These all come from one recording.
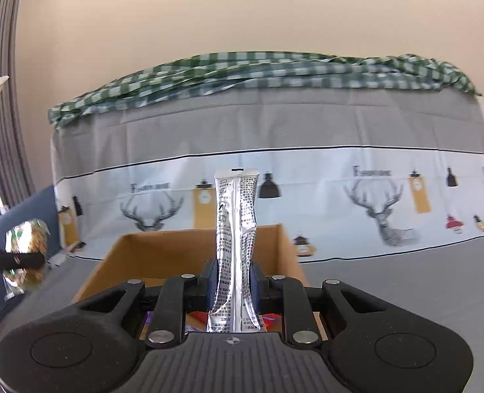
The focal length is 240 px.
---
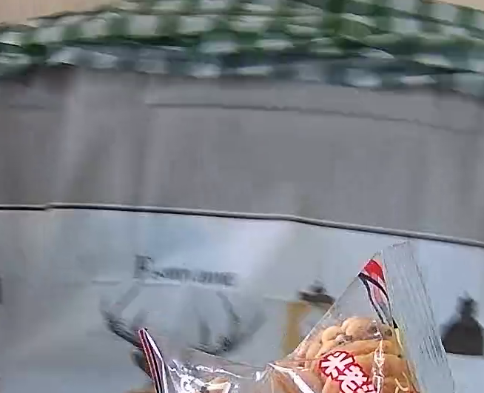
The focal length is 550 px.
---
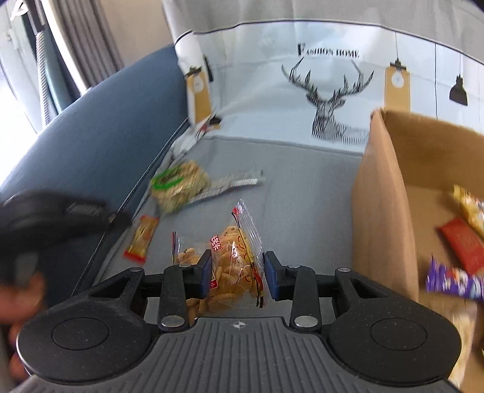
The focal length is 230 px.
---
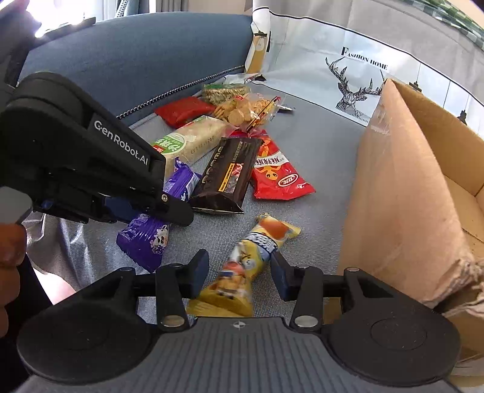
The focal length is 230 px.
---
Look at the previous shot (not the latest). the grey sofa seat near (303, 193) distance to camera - 29.7 cm
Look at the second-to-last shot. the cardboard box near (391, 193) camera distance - 13.7 cm
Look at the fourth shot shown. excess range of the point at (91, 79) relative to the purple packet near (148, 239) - 4.2 cm
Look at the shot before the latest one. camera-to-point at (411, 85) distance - 31.7 cm
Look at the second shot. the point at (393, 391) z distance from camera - 10.9 cm
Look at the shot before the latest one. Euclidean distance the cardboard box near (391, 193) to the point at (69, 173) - 31.2 cm
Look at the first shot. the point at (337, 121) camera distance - 62.2 cm
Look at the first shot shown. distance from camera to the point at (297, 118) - 62.6 cm
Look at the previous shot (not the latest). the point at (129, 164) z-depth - 29.1 cm
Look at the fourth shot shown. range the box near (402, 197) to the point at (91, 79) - 30.6 cm
